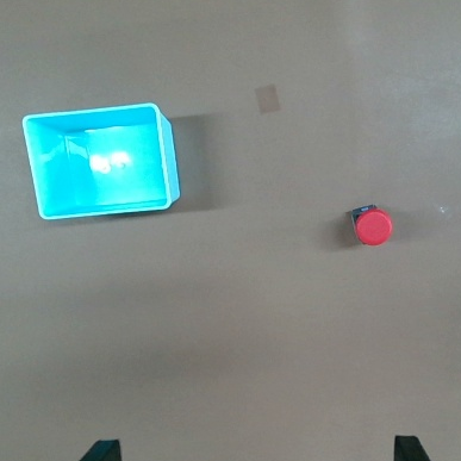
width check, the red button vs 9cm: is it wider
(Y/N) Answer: N
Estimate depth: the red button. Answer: 48.5cm
